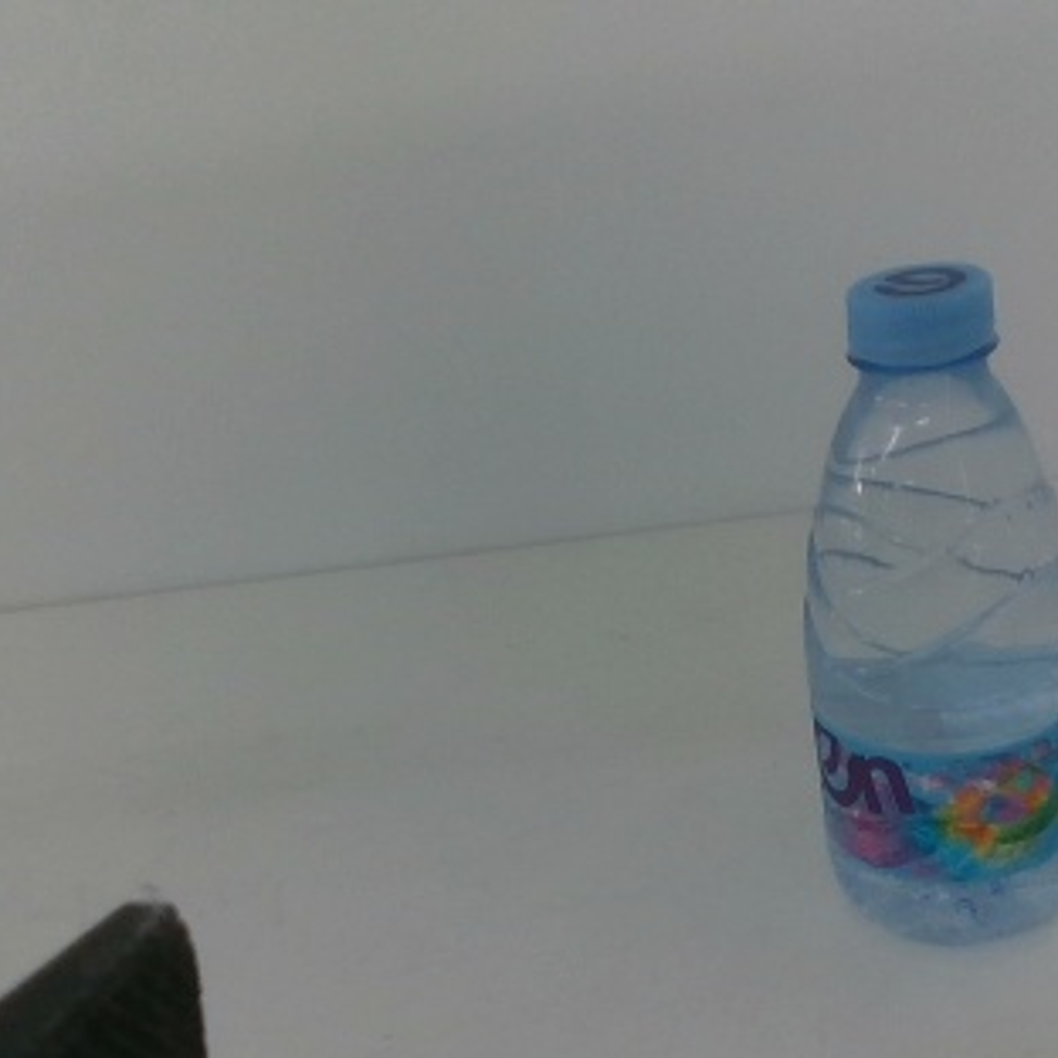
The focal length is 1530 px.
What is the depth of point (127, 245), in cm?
59.3
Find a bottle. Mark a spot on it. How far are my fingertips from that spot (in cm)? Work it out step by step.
Where the fingertips would meet: pixel (672, 1016), depth ≈ 11.9 cm
Bottle: pixel (944, 679), depth ≈ 33.8 cm
Ahead = object depth − fingertip depth = 33.8 − 11.9 = 21.9 cm
Right of the fingertips ≈ 7.2 cm
Down from the fingertips ≈ -1.6 cm
Straight-line distance = √(ahead² + right² + down²) = √(21.9² + 7.2² + (-1.6)²) = 23.1 cm
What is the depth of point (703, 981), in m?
0.386
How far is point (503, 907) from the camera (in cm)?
42.4
